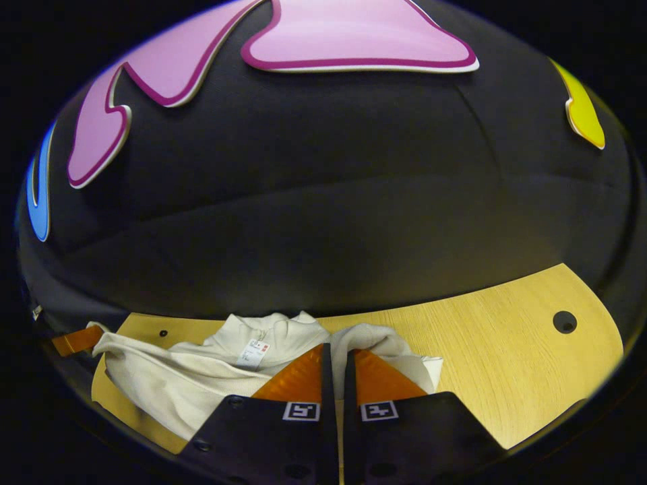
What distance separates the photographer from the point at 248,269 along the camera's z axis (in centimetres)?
23.0

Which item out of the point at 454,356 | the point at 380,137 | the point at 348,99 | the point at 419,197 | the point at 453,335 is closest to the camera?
the point at 348,99

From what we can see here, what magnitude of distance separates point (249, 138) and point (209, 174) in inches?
1.82

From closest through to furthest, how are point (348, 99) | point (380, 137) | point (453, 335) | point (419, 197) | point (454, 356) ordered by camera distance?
1. point (348, 99)
2. point (380, 137)
3. point (419, 197)
4. point (454, 356)
5. point (453, 335)

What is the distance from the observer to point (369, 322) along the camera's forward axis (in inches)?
11.68

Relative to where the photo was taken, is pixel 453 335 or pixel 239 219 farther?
pixel 453 335

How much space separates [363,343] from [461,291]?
243mm

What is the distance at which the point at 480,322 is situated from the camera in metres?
0.23

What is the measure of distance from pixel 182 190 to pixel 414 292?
1.009 feet

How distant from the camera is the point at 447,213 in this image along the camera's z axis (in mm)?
182

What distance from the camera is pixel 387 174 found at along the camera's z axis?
15.6cm

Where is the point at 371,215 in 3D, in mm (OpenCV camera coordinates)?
(41, -27, 184)

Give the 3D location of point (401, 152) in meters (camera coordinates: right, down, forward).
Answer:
(0.057, -0.077, 0.143)

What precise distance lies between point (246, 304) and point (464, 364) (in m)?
0.31

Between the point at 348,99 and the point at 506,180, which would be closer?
the point at 348,99

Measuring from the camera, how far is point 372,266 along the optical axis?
0.23 metres

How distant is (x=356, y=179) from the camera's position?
6.27 inches

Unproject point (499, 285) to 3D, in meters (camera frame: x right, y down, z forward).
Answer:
(0.306, 0.084, 0.279)

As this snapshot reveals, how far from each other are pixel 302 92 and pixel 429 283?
0.28m

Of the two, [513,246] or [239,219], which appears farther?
[513,246]

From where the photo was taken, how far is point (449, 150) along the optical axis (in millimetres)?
139

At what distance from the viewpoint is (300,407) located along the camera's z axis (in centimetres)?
5.9

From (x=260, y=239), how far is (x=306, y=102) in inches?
5.51
